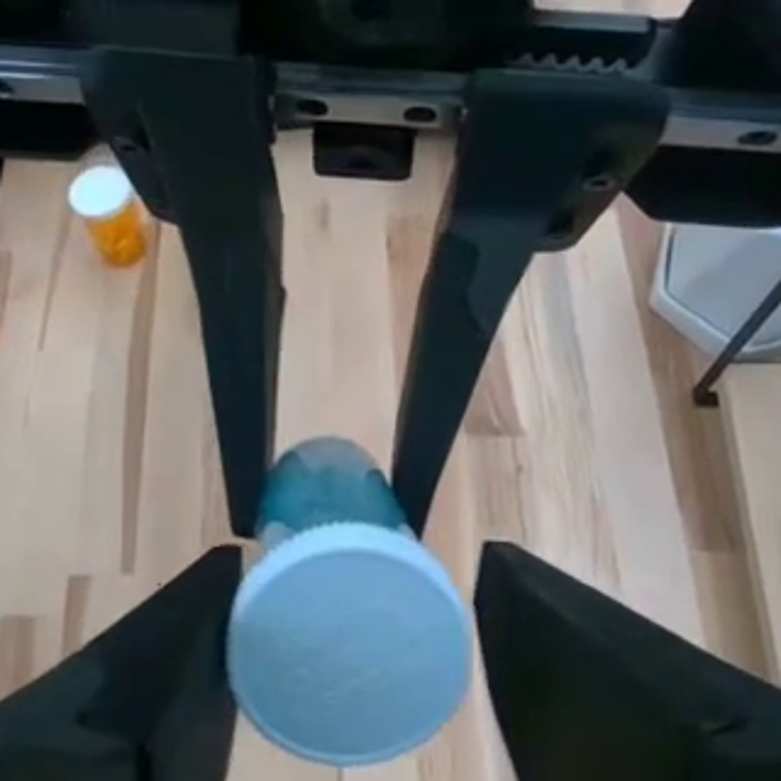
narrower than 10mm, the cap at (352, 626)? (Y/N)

N

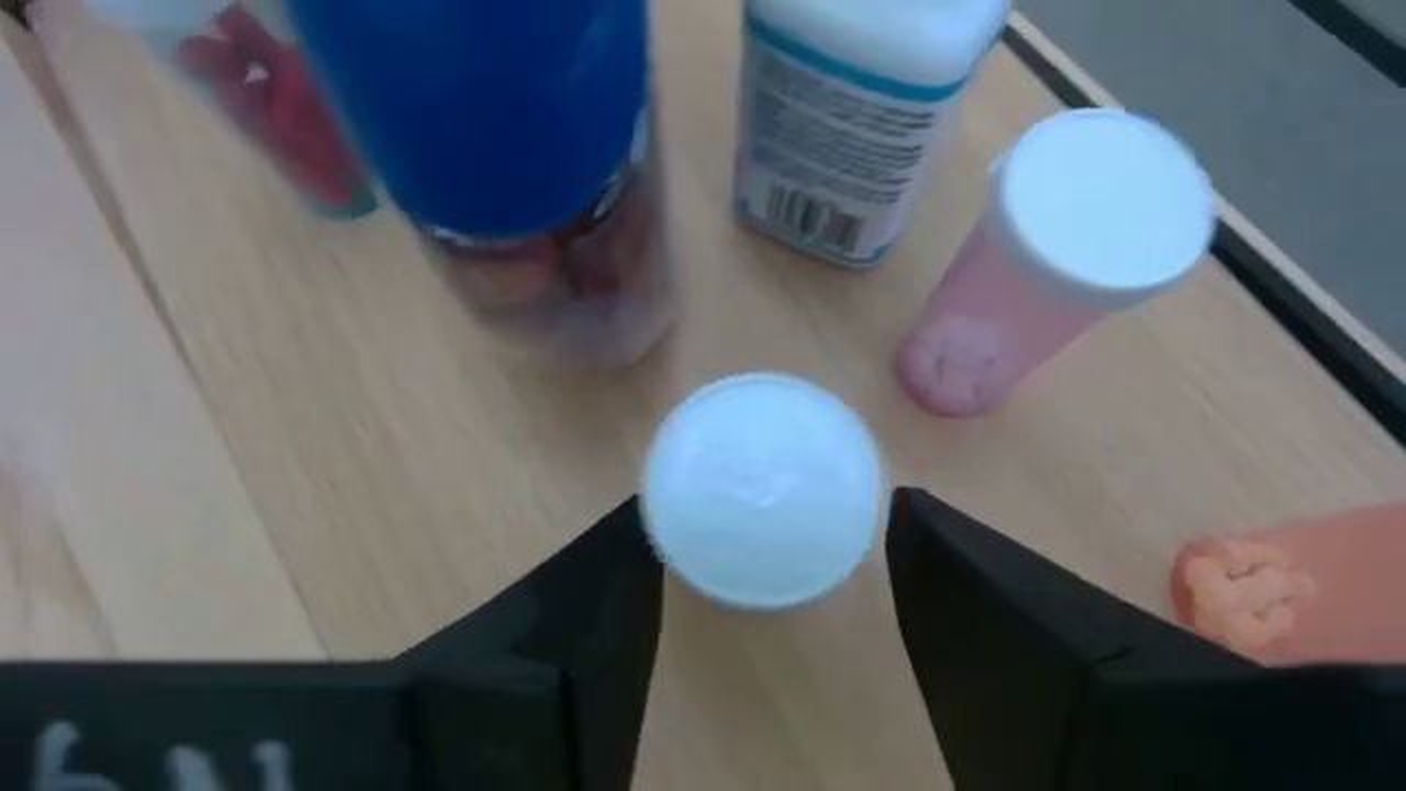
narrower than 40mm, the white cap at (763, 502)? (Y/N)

Y

